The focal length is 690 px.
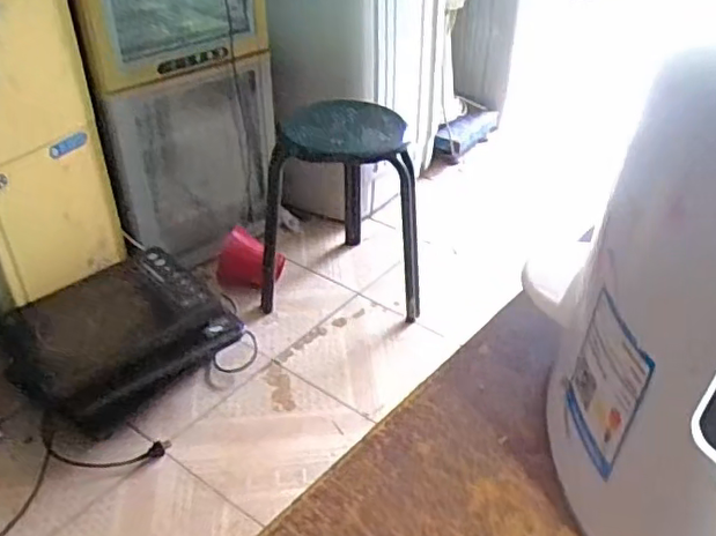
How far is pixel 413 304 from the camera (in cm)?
153.4

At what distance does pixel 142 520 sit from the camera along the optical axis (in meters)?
1.130

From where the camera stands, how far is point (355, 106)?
152.5cm

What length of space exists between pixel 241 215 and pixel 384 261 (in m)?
0.369

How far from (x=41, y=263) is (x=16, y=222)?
9.7 centimetres

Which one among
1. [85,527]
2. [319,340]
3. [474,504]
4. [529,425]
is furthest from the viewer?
[319,340]

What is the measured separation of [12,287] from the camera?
4.071 feet

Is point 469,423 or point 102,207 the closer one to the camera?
point 469,423

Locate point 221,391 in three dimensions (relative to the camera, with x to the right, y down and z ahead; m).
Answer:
(-0.261, 0.237, 1.333)

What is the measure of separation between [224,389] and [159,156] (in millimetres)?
515

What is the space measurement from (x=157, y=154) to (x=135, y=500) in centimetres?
70.3

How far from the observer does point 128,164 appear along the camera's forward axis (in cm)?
142.1

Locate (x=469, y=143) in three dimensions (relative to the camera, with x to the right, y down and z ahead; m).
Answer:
(0.365, -0.409, 2.243)

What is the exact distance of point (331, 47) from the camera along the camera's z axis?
5.353 feet

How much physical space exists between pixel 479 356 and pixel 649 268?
15.3cm

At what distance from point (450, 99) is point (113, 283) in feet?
3.957

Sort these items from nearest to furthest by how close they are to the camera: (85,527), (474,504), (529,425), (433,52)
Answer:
(474,504)
(529,425)
(85,527)
(433,52)

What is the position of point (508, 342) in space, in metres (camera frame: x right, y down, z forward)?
(0.082, 0.041, 0.373)

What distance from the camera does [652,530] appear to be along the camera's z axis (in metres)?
0.245

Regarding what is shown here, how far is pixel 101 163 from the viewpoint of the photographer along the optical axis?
136.1cm

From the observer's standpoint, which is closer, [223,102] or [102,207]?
[102,207]

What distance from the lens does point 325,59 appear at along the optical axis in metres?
1.644

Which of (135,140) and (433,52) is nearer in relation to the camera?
(135,140)
